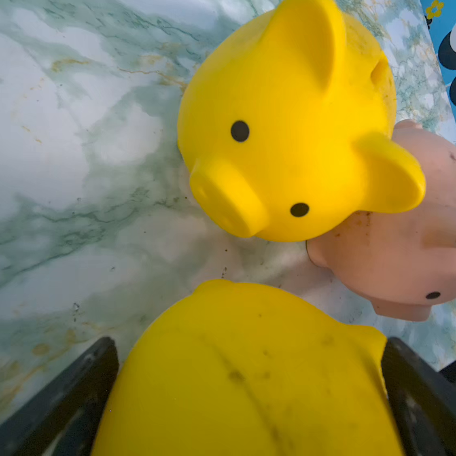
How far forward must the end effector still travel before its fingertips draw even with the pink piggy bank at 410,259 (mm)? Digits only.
60
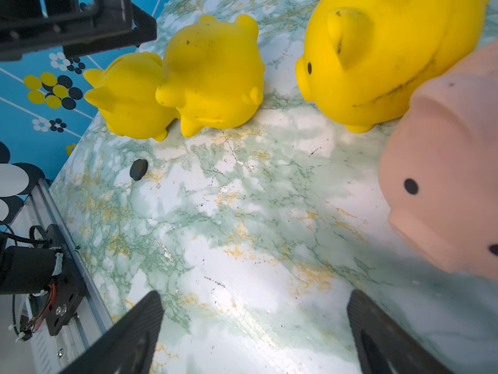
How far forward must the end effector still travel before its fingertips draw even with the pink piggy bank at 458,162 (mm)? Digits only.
17
